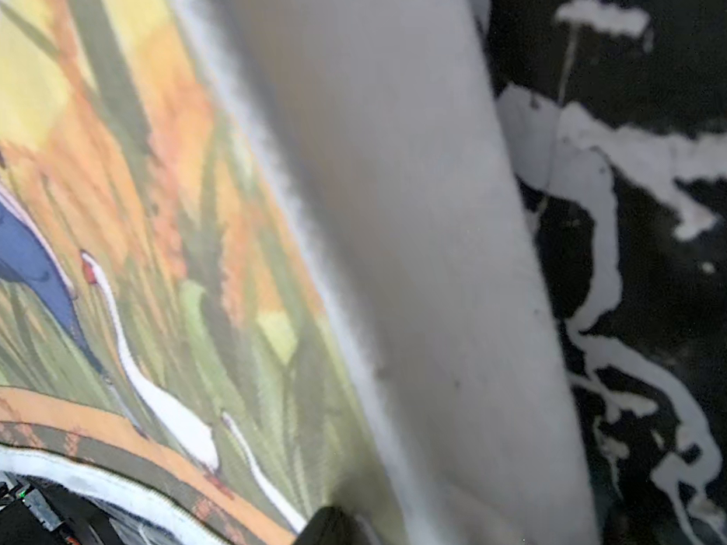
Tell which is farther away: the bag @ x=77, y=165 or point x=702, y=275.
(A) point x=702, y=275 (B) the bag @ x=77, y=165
(B) the bag @ x=77, y=165
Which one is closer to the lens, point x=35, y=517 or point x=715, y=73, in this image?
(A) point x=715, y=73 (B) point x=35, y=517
(A) point x=715, y=73
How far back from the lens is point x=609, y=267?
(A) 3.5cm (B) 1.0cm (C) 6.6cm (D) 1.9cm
(C) 6.6cm
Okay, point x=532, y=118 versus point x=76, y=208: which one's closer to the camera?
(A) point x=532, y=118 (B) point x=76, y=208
(A) point x=532, y=118
